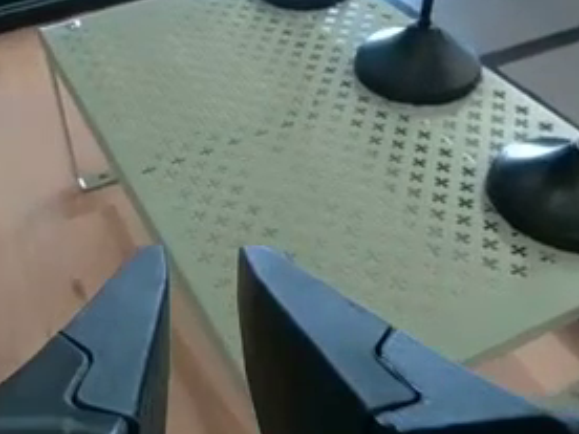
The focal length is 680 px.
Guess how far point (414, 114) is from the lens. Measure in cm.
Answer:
37.8
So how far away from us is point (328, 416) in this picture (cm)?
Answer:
7.5
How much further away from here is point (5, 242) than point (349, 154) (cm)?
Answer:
12.1
